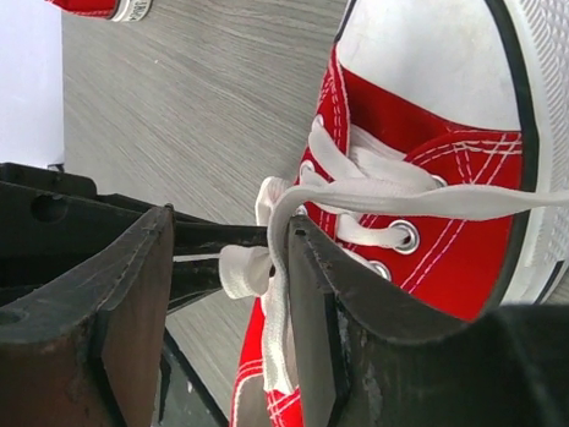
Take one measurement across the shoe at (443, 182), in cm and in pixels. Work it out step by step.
True size ≈ 9.2 cm
Edge pixels: (325, 75), (555, 284)
Apparent size = √((555 - 325)² + (284 - 75)²) = 311 px
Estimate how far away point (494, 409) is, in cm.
3.5
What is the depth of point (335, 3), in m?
0.228
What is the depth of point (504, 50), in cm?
12.5
